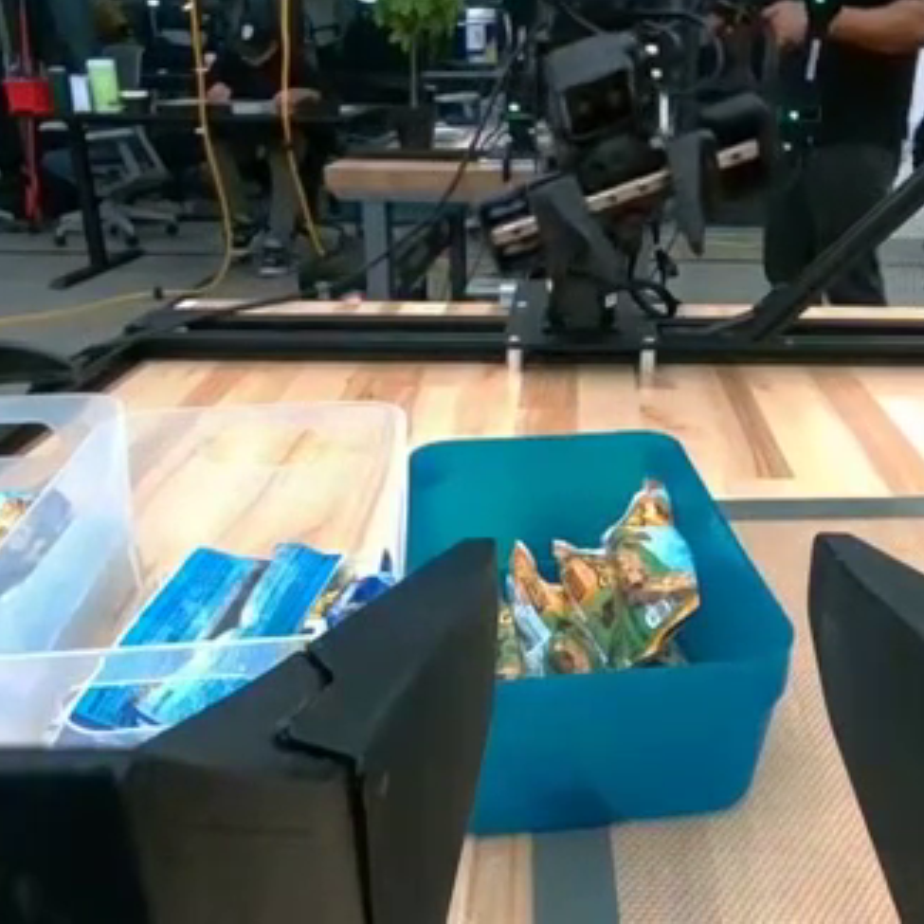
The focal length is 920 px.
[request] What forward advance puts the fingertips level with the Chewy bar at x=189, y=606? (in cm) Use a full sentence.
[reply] Measured along the approach axis, the fingertips are short of the Chewy bar at x=189, y=606 by 22.9 centimetres.
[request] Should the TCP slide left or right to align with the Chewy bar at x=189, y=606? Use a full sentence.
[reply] To line up with the Chewy bar at x=189, y=606, the gripper must shift left.
